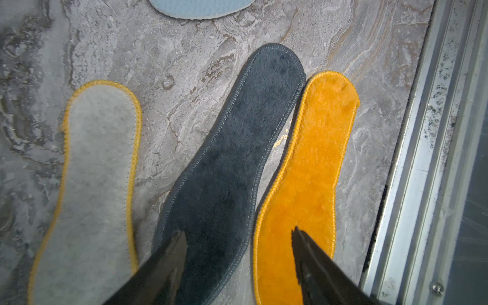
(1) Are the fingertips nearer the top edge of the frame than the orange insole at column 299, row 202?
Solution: no
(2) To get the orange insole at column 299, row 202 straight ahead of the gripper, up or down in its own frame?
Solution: down
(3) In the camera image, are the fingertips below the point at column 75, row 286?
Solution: no
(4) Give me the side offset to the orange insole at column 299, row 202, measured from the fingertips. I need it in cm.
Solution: right 5.7
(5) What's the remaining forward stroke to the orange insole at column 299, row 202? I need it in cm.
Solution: 6.1
